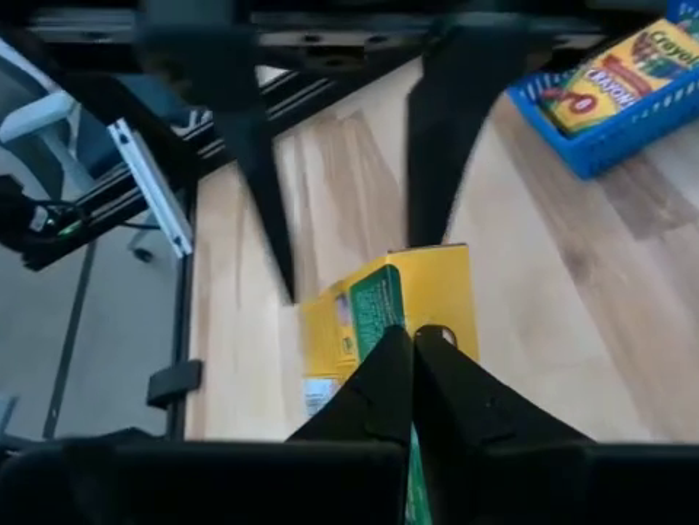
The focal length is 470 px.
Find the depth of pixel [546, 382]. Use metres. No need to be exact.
approximately 0.27 metres
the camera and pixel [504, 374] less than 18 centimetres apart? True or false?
false
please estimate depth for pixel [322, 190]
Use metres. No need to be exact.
approximately 0.45 metres
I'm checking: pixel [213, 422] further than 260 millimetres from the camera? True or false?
true
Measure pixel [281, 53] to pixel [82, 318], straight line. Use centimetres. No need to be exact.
approximately 235 centimetres
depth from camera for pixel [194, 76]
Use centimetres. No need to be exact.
approximately 12 centimetres
